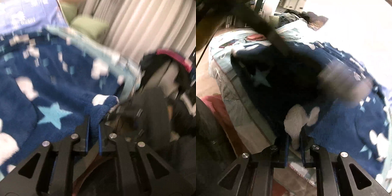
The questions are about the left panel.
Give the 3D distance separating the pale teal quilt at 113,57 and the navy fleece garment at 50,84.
35.4 cm
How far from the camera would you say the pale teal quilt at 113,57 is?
42.5 cm
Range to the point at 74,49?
29.4 cm
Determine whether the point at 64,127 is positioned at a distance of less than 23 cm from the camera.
Yes
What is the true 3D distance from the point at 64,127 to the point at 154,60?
79.7 cm
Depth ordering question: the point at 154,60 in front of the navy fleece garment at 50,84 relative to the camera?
No
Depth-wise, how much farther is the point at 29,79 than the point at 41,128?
3.4 cm
